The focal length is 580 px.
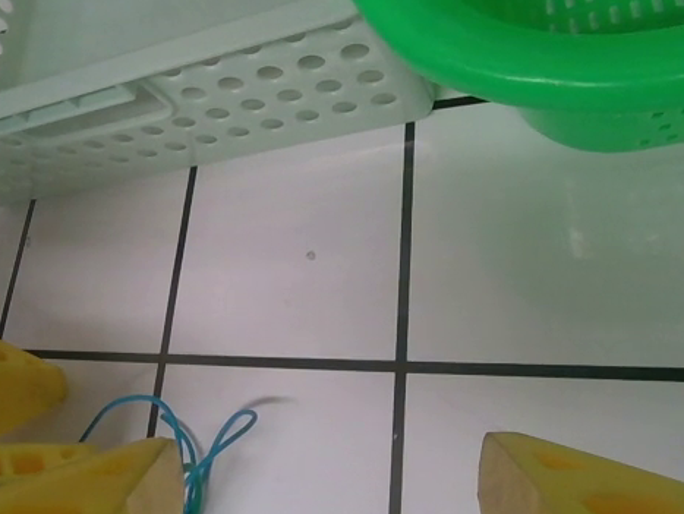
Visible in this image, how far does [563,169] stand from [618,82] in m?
0.101

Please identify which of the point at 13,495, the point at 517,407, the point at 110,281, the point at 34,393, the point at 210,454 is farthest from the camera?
the point at 110,281

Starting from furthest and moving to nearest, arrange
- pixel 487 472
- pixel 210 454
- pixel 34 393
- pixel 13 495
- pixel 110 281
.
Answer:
pixel 110 281 > pixel 34 393 > pixel 210 454 > pixel 487 472 > pixel 13 495

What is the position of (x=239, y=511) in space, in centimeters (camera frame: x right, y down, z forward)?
(-3.6, 8.9, 20.1)

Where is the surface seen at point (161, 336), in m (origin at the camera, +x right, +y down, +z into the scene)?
(-0.075, 0.033, 0.236)

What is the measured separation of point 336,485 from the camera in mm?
192

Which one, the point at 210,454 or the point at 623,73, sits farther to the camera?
the point at 210,454

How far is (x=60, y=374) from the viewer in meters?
0.240

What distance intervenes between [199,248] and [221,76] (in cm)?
8.1

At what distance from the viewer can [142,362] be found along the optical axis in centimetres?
23.5

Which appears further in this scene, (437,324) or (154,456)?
(437,324)

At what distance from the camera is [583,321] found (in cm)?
18.1

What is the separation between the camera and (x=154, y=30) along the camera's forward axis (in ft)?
0.957

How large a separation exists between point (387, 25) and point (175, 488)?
0.099m

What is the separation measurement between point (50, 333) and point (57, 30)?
18.1 centimetres

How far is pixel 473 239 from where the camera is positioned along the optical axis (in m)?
0.201

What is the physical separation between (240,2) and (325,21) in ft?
0.485

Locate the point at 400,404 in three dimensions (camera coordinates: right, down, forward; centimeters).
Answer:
(1.9, 4.9, 19.3)

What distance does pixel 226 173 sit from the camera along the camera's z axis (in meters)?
0.250

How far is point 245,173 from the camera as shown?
24.6cm

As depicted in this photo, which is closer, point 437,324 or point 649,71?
point 649,71

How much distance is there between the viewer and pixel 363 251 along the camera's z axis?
0.215m

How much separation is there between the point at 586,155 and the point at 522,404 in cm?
8.5
